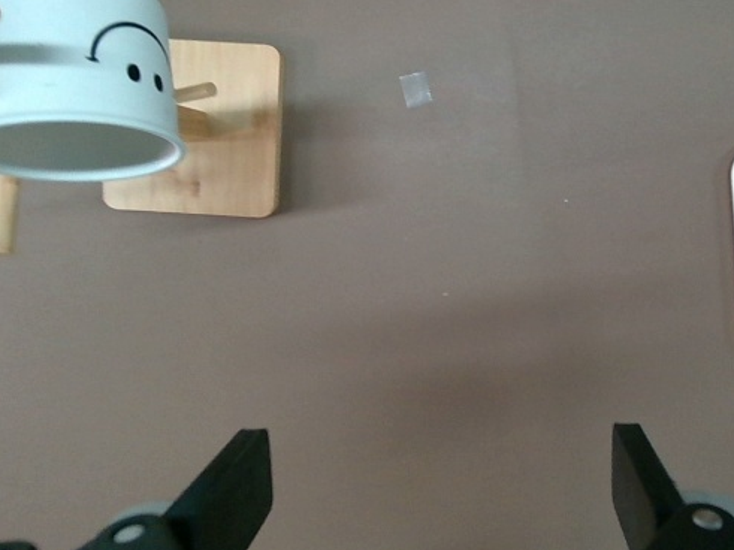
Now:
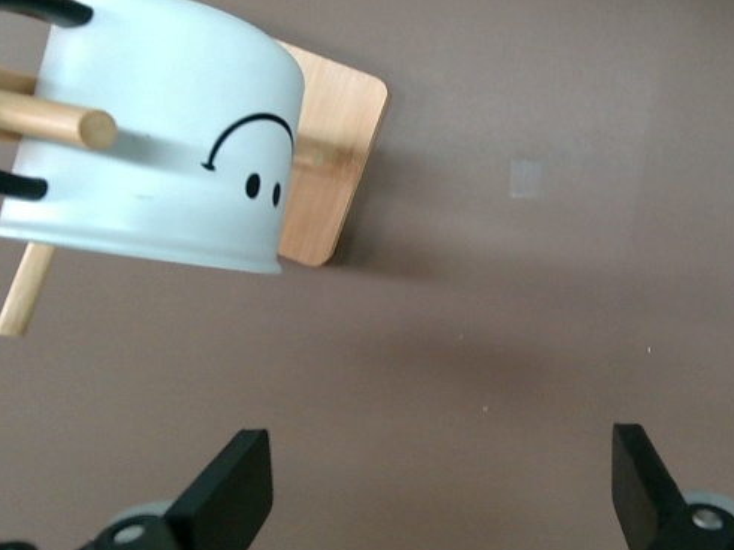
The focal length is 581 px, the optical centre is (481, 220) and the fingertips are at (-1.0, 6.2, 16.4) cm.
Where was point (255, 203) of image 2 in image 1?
[140, 85]
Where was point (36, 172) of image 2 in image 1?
out of view
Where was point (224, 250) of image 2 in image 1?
[126, 116]
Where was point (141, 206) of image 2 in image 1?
[50, 91]
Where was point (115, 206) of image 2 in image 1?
[31, 94]
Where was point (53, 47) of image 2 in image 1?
out of view
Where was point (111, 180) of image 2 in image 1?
[22, 77]
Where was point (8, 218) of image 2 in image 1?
out of view
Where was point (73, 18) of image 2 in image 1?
out of view
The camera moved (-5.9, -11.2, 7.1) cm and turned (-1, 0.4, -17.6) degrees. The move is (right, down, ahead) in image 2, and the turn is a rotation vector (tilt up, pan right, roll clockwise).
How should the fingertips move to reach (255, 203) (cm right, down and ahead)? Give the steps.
In image 1: (140, 85)
Lens distortion: small
With the camera's turn undone = (140, 85) rotated by (1, -0.4, 17.6) degrees = (192, -25)
Parallax in y = -25 - 203 = -228 px
Pixels from centre = -25 - 220 = -245 px
Depth = (focal length * move down - pixels from centre * move ahead) / parallax = (581 * (-11.2) - (-245) * 7.1) / (-228) = (-6507.2 - (-1739.5)) / (-228) = -4767.7 / (-228) = 20.9 cm
Right of the camera = (x - centre x) * depth / focal length = (255 - 481) * 20.9 / 581 = -8.1 cm
Down from the camera = (y - centre y) * depth / focal length = (203 - 220) * 20.9 / 581 = -0.6 cm
Offset = (right, down, depth) - fingertips = (-8.1, -0.6, 20.9) - (-1.0, 6.2, 16.4) = (-7.1, -6.8, 4.5) cm
Would the fingertips close on that exact spot? no
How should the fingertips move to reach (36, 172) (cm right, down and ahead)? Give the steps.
In image 1: out of view, so can't triangulate
Depth: about 17.6 cm
Right of the camera: about -13.7 cm
Down from the camera: about -1.5 cm
Offset = (right, down, depth) - fingertips = (-13.7, -1.5, 17.6) - (-1.0, 6.2, 16.4) = (-12.7, -7.7, 1.2) cm
Would the fingertips close on that exact spot? no
